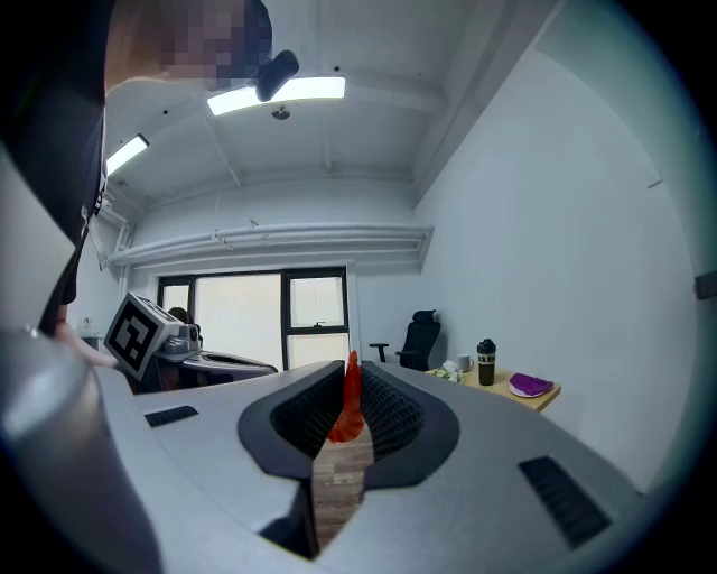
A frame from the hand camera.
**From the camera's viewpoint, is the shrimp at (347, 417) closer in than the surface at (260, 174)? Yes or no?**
yes

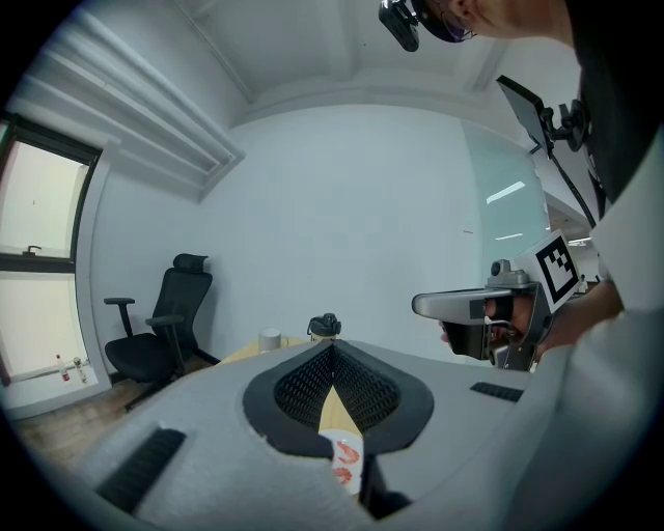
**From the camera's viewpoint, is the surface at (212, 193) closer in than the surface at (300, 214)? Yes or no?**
no

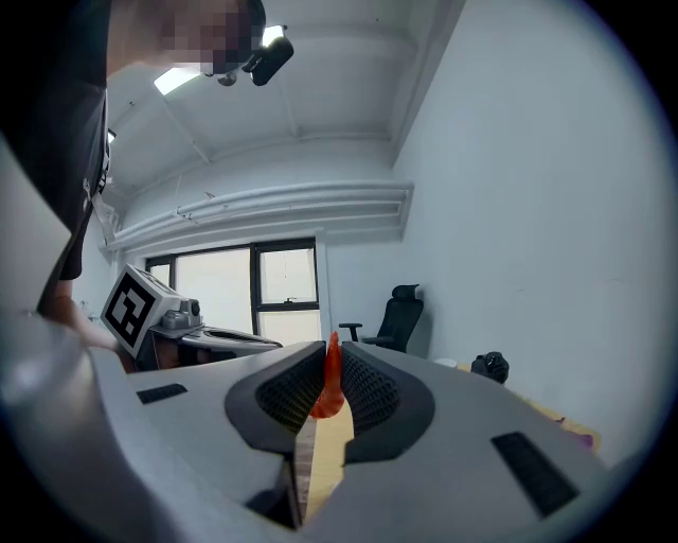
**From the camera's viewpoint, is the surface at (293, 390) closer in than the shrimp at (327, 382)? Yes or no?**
yes

